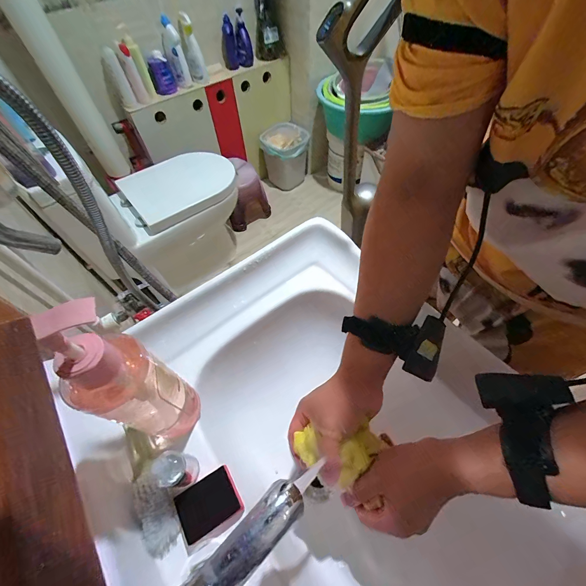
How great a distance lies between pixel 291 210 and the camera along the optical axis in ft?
5.949

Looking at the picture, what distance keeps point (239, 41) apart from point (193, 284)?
1.167 metres

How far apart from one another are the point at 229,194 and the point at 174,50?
0.563 metres

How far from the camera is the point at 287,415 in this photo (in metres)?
0.475

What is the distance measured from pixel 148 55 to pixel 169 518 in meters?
1.469

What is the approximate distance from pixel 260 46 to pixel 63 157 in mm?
1575

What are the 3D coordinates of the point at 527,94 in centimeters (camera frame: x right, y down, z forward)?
(17.0, -14.4, 20.6)

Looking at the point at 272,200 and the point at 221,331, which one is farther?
the point at 272,200

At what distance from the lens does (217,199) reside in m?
1.208

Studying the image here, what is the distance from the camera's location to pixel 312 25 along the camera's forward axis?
1359 millimetres

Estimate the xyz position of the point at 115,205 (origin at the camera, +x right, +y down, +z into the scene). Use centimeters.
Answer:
(-68.8, -33.7, 110.1)

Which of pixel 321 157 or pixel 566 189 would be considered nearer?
pixel 566 189

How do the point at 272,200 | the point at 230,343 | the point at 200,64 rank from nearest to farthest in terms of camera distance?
the point at 230,343 < the point at 200,64 < the point at 272,200

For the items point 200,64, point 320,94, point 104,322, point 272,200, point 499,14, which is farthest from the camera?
point 272,200

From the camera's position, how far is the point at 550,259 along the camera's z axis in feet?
0.869

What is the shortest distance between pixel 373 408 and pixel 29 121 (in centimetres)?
42.8

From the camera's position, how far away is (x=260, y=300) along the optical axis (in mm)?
470

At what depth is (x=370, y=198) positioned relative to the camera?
868 millimetres

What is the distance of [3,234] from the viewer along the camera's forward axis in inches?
13.85

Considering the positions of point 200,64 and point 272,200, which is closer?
point 200,64

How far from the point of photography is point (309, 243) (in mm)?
493

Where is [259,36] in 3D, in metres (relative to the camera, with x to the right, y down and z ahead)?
(-0.162, -1.226, 1.360)

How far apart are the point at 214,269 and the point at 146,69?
886 millimetres
